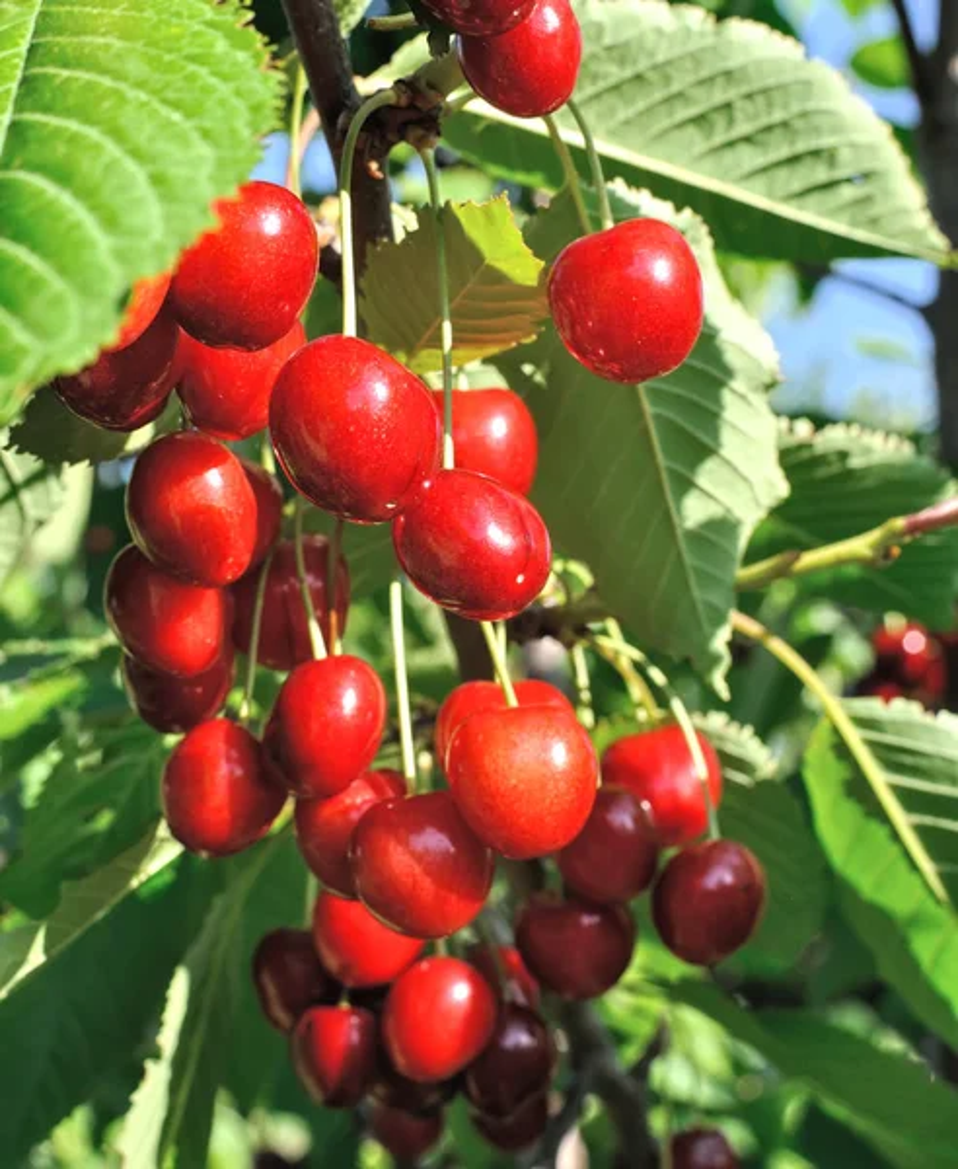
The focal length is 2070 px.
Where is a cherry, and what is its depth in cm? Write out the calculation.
Location: (353, 429)
Edge pixels: (306, 345), (400, 511)
Apparent size = √((400 − 306)² + (511 − 345)²) = 191 px
True size ≈ 2.4 cm
Distance = focal length × true size ÷ apparent size = 2070 × 2.4 ÷ 191 = 26.0 cm
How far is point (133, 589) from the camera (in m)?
0.312
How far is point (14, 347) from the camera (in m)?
0.212
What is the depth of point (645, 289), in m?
0.277
